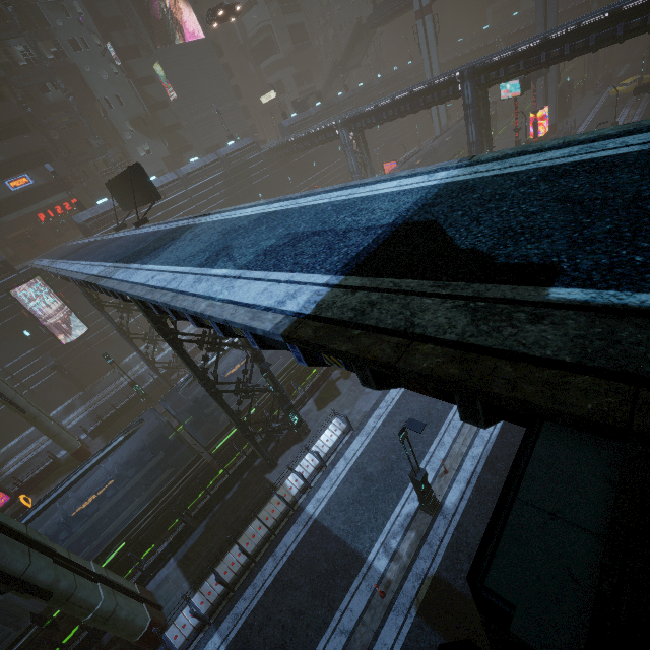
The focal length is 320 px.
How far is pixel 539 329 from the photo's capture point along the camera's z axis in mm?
2146

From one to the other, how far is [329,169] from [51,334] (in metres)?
43.0

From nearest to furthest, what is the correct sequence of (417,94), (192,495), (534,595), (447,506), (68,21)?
(534,595)
(447,506)
(192,495)
(417,94)
(68,21)

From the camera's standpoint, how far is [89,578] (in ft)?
37.2

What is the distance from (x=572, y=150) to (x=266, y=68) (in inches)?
3258

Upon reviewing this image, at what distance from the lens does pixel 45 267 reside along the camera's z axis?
20297 millimetres

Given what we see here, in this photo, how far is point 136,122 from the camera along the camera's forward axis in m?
43.7

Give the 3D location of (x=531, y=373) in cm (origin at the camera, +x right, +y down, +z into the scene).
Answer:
(120, 28, 188)

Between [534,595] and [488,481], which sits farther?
[488,481]

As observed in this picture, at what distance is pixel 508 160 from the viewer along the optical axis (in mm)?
4961

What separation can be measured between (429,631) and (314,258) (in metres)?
12.2

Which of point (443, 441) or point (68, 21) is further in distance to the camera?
point (68, 21)

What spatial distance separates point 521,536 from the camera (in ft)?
4.81

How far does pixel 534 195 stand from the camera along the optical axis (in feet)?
12.2

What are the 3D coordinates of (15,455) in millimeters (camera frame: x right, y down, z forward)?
(-26450, 11162, 27797)

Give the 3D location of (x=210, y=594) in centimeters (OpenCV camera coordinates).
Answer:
(-449, 1060, 1278)

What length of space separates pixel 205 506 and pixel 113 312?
26.5 m

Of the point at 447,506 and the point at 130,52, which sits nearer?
the point at 447,506

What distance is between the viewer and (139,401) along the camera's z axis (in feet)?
89.5

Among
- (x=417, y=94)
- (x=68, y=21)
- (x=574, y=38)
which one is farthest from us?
(x=68, y=21)

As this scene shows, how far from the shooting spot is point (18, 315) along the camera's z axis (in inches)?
1144

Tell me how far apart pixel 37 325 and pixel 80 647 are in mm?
27372

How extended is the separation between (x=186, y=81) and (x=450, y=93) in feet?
126
